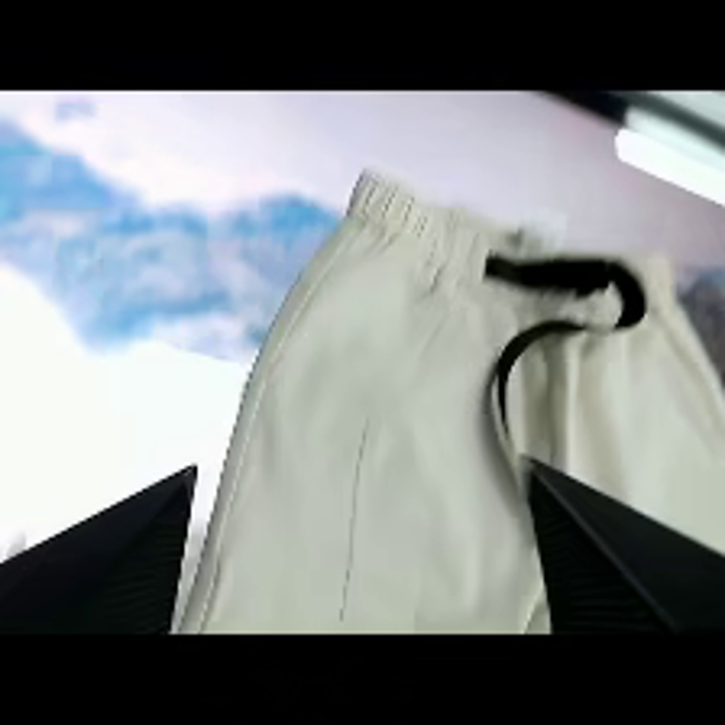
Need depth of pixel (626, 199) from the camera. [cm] 70.4 cm
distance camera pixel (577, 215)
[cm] 66.7 cm
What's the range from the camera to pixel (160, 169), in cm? 50.2 cm
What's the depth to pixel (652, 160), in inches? 29.6 in
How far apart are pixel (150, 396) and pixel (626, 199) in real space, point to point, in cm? 47.7 cm
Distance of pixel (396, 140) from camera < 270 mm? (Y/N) N
